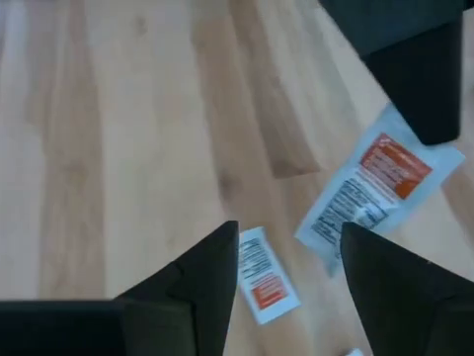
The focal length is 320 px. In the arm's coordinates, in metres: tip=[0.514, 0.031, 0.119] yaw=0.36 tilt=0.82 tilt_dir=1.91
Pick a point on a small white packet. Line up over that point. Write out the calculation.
Small white packet: pixel (263, 278)
Where the gripper would land: (274, 287)
Error right in the image ~ -0.008 m
Error up in the image ~ 0.006 m
Image right, in the arm's axes = (cos(yaw), sin(yaw)) = (cos(0.36), sin(0.36)) = (0.936, 0.352)
Image up, in the arm's axes = (-sin(yaw), cos(yaw)) = (-0.352, 0.936)
Move = error right * image right + error up * image up = -0.008 * (0.936, 0.352) + 0.006 * (-0.352, 0.936) = (-0.010, 0.003) m
Target = tip + move = (0.514, 0.031) + (-0.010, 0.003) = (0.504, 0.034) m
Distance to move = sqrt((-0.010)**2 + 0.003**2) = 0.010 m
Already lined up (within 0.02 m)? 0.010 < 0.02, so yes
